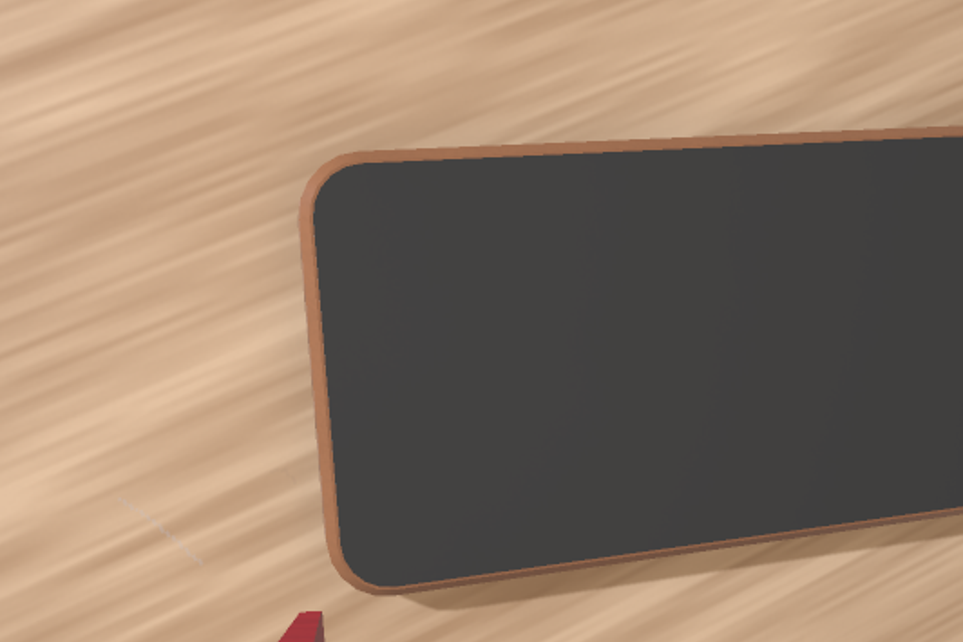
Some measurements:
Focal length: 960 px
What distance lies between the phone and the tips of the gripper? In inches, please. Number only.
2
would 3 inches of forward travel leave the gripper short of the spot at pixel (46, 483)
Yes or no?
no
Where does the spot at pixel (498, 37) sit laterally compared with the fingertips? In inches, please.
left: 1
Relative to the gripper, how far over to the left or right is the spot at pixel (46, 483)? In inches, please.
left: 4
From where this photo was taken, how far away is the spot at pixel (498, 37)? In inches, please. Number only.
6
